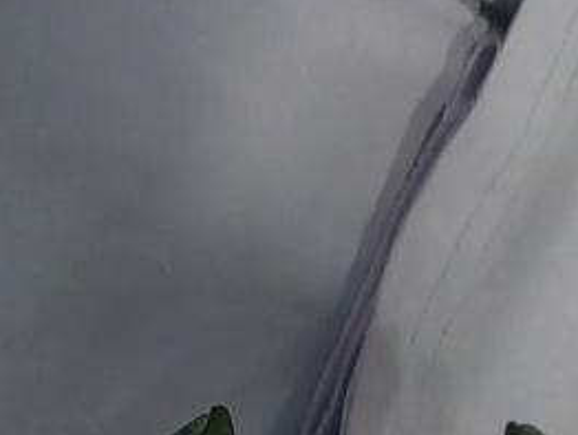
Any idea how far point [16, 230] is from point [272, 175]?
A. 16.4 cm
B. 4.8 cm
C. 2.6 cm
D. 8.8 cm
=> B
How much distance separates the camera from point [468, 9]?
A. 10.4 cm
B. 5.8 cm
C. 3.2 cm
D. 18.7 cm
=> D
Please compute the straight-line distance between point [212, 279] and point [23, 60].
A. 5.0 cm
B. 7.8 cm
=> A
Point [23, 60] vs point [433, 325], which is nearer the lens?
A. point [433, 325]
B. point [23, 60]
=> B
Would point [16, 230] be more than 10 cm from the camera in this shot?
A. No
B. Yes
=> B
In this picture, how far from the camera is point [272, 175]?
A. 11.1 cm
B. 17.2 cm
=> B
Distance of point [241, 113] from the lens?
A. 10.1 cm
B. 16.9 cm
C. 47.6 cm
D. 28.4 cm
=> B
